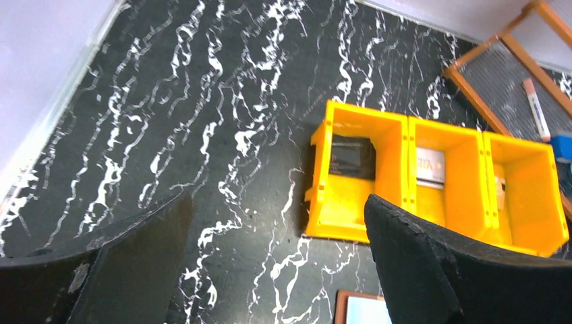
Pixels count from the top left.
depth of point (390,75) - 52.6 centimetres
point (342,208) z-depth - 43.8 centimetres
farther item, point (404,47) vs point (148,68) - point (404,47)
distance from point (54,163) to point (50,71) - 12.8 centimetres
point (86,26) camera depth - 44.1 centimetres
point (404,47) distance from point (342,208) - 34.0 centimetres
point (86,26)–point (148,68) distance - 11.0 centimetres
